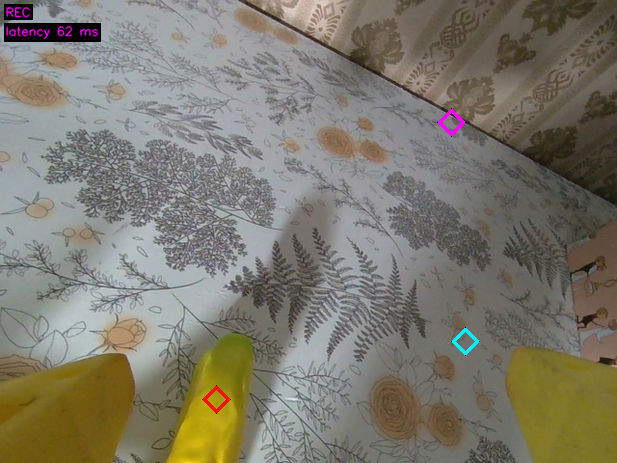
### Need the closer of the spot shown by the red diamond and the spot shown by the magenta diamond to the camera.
The spot shown by the red diamond

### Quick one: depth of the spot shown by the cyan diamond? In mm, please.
305 millimetres

